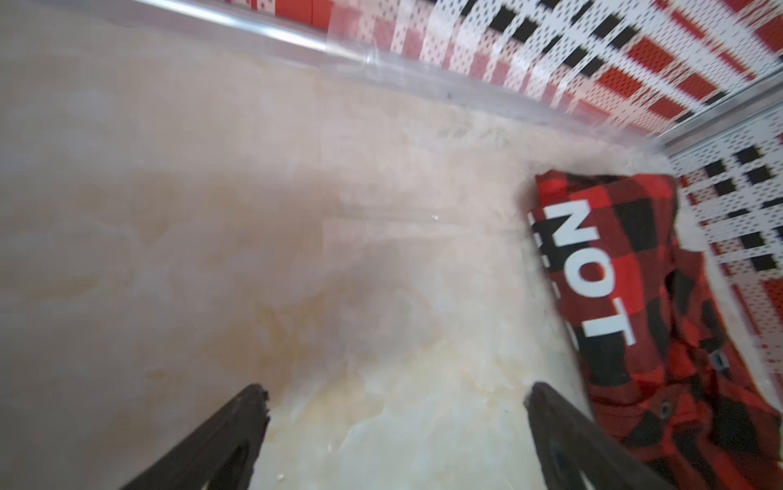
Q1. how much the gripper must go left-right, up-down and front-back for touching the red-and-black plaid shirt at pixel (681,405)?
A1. right by 0.215 m, down by 0.107 m and forward by 0.068 m

